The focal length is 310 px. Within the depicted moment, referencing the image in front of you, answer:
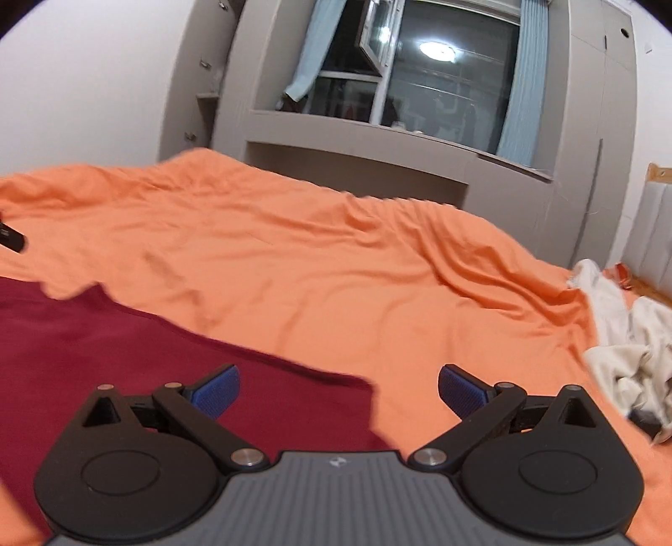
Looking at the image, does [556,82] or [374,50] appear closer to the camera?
[556,82]

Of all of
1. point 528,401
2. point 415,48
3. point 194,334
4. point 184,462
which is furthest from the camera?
point 415,48

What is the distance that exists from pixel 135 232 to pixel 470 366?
2.354 ft

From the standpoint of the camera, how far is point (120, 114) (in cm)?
126.4

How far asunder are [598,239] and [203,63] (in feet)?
9.346

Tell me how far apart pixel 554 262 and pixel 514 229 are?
0.325 metres

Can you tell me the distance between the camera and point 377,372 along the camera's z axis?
35.3cm

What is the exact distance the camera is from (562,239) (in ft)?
4.697

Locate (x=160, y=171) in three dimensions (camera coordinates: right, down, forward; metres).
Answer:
(-0.671, -0.447, 0.964)

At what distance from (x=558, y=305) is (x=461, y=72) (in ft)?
7.875

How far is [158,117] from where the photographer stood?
1.542 metres

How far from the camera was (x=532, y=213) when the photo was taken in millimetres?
1447

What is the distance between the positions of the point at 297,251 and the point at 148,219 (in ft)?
1.408

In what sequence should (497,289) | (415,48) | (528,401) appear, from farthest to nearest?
(415,48), (497,289), (528,401)

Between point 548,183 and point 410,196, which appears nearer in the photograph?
point 548,183

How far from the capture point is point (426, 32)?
1870mm

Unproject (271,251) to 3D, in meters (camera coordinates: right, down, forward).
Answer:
(-0.141, -0.082, 0.627)

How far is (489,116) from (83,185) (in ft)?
8.853

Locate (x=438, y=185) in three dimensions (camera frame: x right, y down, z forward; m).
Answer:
(0.562, -0.602, 1.648)

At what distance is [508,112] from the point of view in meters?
1.645

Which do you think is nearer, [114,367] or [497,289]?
[114,367]

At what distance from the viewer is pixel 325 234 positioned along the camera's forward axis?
78.6 cm

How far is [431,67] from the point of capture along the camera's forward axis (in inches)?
80.08
